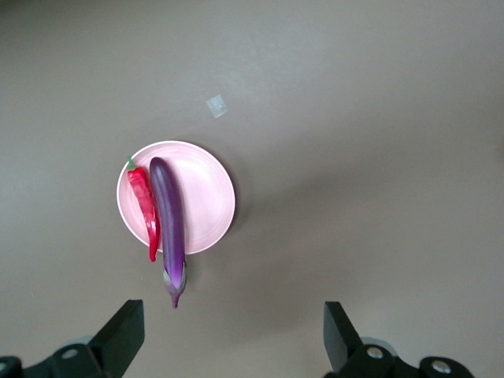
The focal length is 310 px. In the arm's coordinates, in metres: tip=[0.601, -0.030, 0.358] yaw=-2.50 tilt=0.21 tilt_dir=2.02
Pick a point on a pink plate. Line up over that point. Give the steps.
Pink plate: pixel (206, 197)
Going straight down, the gripper lands at: (256, 167)
Gap right in the picture ≈ -0.087 m
Gap up in the picture ≈ -0.049 m
Picture right, in the arm's axes = (cos(yaw), sin(yaw)) = (cos(-2.50), sin(-2.50)) = (-0.801, -0.598)
Picture up, in the arm's axes = (-sin(yaw), cos(yaw)) = (0.598, -0.801)
Move = gap right · picture right + gap up · picture up = -0.087 · (-0.801, -0.598) + (-0.049) · (0.598, -0.801) = (0.040, 0.091) m
Goal = tip + move = (0.601, -0.030) + (0.040, 0.091) = (0.641, 0.061) m
Distance to move = √(0.040² + 0.091²) = 0.099 m
Lined up to begin with (within 0.02 m)? 0.099 ≥ 0.02, so no
